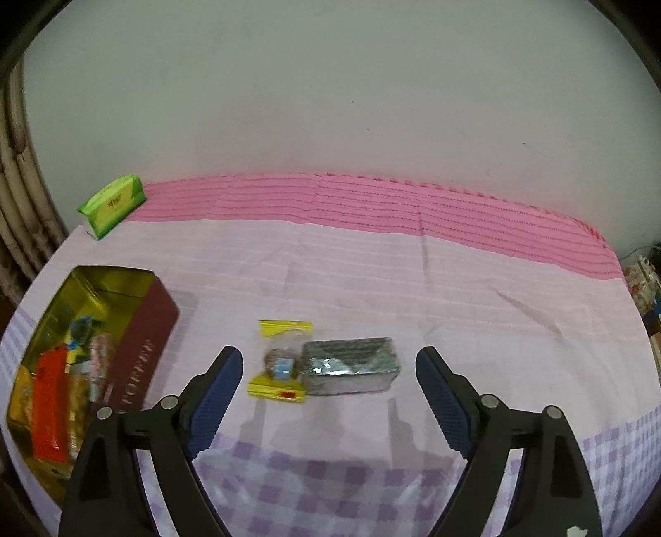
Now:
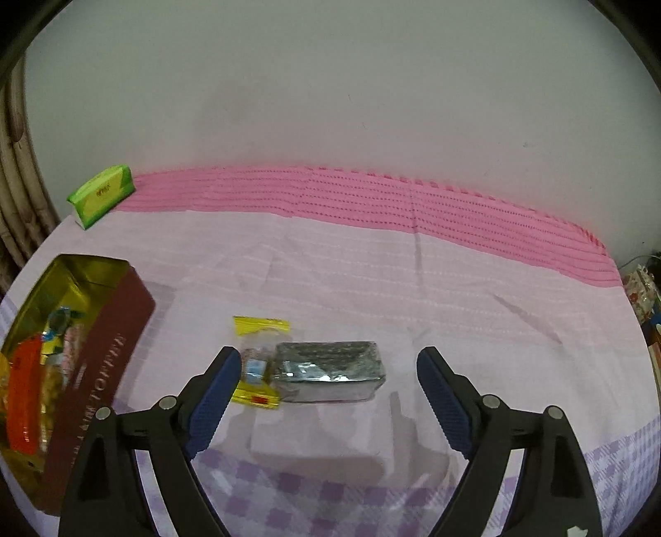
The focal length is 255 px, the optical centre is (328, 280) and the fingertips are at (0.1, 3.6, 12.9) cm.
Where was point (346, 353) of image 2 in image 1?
[365, 348]
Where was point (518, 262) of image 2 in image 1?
[520, 258]
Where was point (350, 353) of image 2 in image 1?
[368, 349]
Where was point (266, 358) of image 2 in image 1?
[293, 356]
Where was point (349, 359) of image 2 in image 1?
[368, 354]
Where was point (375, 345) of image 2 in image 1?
[390, 341]
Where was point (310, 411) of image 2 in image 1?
[333, 403]
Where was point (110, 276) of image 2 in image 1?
[129, 285]
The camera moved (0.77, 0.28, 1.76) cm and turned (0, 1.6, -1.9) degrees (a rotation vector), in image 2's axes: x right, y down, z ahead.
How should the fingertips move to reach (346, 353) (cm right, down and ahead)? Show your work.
Match in image 1: (365, 348)
Lens distortion: small
Corrected for the turn = (365, 348) rotated by (0, -1.6, 1.9) degrees = (355, 349)
Parallax in x = 355 - 346 = 9 px, too small to triangulate
Depth ≈ 13.8 cm
Right of the camera = (x - centre x) · depth / focal length = (346 - 328) · 13.8 / 255 = 1.0 cm
Down from the camera = (y - centre y) · depth / focal length = (353 - 280) · 13.8 / 255 = 4.0 cm
From the fingertips = (right, down, depth) - fingertips = (1.0, 4.0, 13.8) - (0.1, 3.6, 12.9) = (0.9, 0.4, 0.9) cm
If I closed now, would that point be between the fingertips? maybe
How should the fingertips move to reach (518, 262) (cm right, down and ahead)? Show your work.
Match in image 1: (520, 258)
Lens distortion: too large to triangulate
Depth ≈ 25.0 cm
Right of the camera ≈ 23.4 cm
Down from the camera ≈ -2.3 cm
From the fingertips = (right, down, depth) - fingertips = (23.4, -2.3, 25.0) - (0.1, 3.6, 12.9) = (23.3, -5.9, 12.1) cm
If I closed now, would that point be between the fingertips? no
